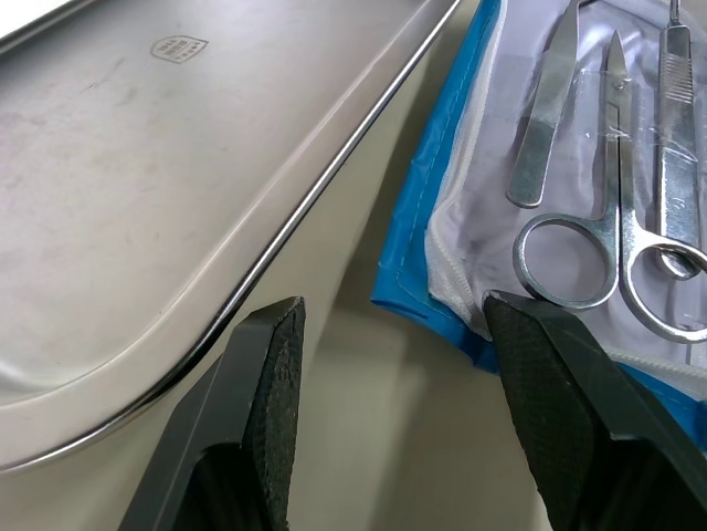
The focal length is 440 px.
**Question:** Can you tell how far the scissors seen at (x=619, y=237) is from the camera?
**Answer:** About 10.8 centimeters

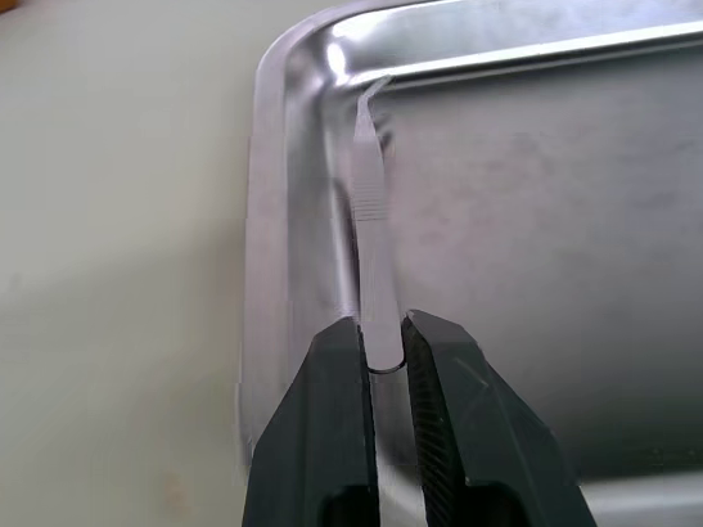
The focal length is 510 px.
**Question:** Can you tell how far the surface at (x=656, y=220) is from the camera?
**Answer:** About 14.7 centimeters

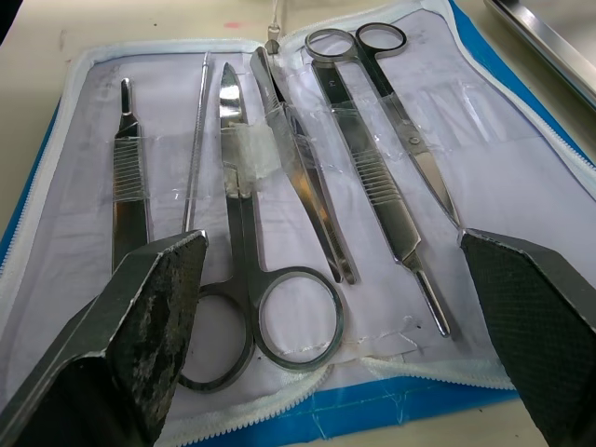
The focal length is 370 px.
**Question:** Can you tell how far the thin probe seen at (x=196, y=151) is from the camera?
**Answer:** About 12.9 centimeters

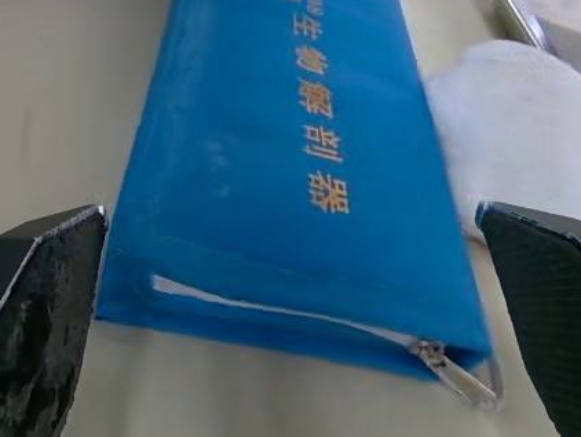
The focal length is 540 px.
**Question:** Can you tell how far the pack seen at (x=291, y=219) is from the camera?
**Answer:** About 11.9 centimeters

